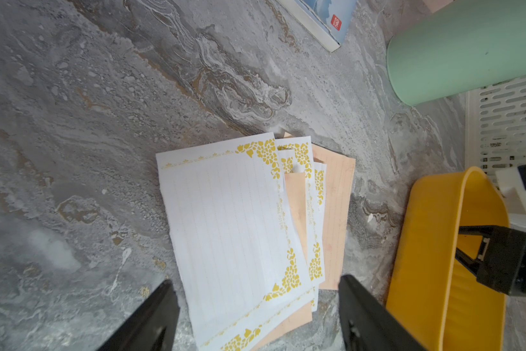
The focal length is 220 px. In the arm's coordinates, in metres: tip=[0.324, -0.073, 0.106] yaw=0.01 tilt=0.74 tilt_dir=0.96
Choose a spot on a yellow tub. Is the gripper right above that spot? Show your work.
Yellow tub: pixel (452, 327)
Spot straight below the gripper: (207, 242)
Gap right in the image ≈ 0.349 m
Gap up in the image ≈ -0.143 m
Image right, in the arm's axes = (cos(yaw), sin(yaw)) = (cos(0.01), sin(0.01)) = (1.000, 0.010)
Image up, in the arm's axes = (-sin(yaw), cos(yaw)) = (-0.010, 1.000)
Move = gap right × image right + gap up × image up = 0.349 × (1.000, 0.010) + (-0.143) × (-0.010, 1.000) = (0.350, -0.140) m
Goal = tip + move = (0.324, -0.073) + (0.350, -0.140) = (0.674, -0.213) m
Distance to move = √(0.350² + (-0.140)²) = 0.377 m
Lined up (within 0.02 m)? 0.377 ≥ 0.02, so no
